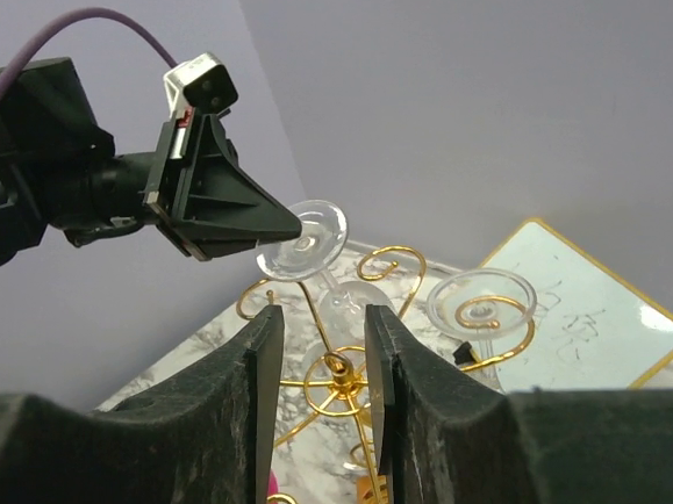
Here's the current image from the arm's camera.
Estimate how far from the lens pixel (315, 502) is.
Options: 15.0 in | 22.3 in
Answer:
22.3 in
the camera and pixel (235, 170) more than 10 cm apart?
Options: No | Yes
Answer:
Yes
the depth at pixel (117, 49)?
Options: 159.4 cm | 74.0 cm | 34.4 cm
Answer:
74.0 cm
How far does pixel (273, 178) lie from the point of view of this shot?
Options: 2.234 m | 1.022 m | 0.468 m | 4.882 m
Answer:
1.022 m
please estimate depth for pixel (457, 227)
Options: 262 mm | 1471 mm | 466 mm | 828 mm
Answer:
828 mm
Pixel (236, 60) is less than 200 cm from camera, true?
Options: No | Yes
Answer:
Yes
